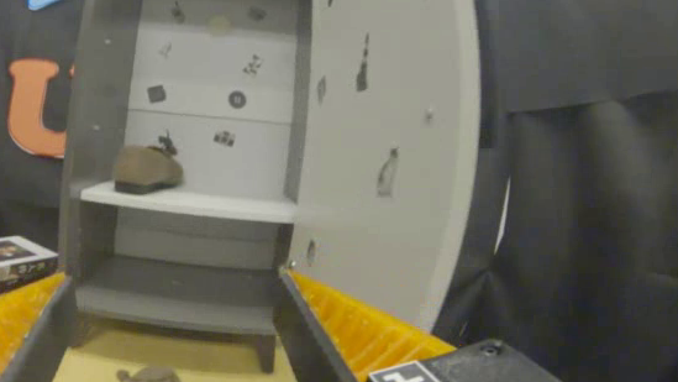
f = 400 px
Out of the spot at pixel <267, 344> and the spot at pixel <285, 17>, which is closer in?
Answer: spot at pixel <267, 344>
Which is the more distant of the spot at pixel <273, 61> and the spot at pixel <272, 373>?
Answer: spot at pixel <273, 61>
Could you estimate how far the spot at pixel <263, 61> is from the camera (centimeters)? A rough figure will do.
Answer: 61
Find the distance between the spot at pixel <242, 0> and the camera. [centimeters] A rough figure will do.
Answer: 59
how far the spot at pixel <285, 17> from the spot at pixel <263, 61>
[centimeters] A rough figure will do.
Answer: 10
